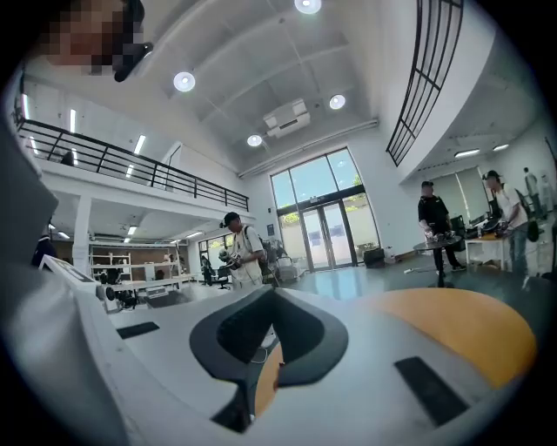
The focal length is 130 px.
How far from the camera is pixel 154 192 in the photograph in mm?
2496

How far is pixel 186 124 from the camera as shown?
146.51 inches

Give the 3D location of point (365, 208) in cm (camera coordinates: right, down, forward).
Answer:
(327.2, -44.6, 408.3)

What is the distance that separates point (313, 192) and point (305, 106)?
3.089m

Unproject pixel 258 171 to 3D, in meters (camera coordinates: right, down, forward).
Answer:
(-0.731, -2.349, 5.912)

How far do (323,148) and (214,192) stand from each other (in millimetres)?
4676

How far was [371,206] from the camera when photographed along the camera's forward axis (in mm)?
3855

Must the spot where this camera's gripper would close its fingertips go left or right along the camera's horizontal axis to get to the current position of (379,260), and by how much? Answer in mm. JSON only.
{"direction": "right", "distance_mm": 3338}

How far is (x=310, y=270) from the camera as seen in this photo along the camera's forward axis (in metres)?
4.830

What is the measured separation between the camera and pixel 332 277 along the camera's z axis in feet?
11.631

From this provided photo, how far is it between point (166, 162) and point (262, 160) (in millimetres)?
4349

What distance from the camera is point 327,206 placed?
477.7 cm

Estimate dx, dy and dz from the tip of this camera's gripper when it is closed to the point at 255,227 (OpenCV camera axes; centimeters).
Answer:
(-81.7, 24.5, 577.5)

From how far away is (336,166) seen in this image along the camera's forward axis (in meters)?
4.660

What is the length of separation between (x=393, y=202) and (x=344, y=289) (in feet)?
11.022

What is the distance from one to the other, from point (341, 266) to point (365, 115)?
19.307 feet

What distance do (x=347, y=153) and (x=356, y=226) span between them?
287.7 cm

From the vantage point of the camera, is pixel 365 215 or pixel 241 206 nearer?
pixel 365 215

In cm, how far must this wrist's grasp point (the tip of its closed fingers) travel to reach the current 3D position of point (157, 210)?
377.6

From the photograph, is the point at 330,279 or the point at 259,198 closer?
the point at 330,279

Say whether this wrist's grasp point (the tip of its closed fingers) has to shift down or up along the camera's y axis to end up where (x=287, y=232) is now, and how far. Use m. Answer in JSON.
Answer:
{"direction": "down", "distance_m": 0.406}

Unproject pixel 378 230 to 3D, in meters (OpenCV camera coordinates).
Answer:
(3.456, 0.304, 3.665)

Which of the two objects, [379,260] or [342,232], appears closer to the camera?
[379,260]

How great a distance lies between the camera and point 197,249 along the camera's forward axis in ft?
25.354

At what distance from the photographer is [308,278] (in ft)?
13.181

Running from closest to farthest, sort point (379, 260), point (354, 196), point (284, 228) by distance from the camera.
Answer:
point (379, 260)
point (354, 196)
point (284, 228)

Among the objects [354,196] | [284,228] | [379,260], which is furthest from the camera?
[284,228]
